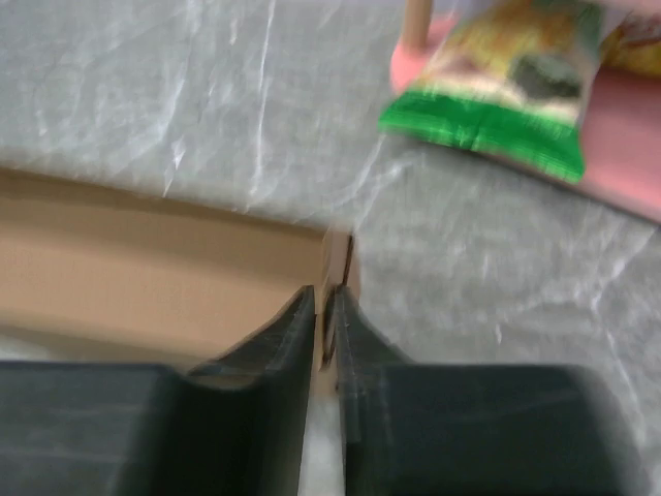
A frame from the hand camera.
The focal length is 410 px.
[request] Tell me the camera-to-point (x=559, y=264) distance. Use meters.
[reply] 0.363
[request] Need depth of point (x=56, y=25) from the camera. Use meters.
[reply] 0.550
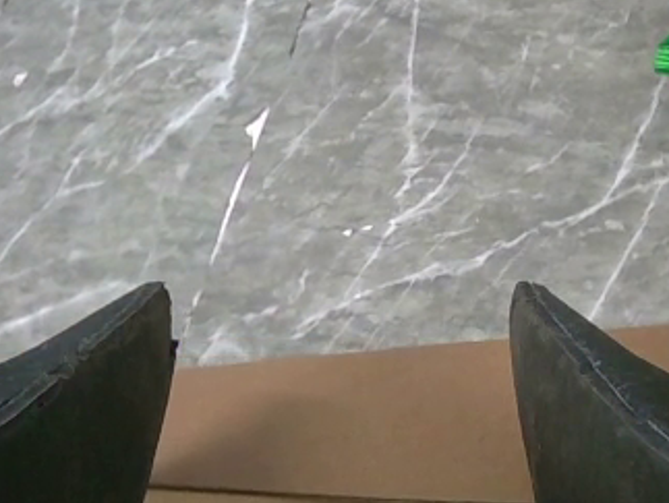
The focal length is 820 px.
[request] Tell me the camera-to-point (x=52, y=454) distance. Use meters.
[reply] 0.097
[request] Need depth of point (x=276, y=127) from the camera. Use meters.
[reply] 0.461
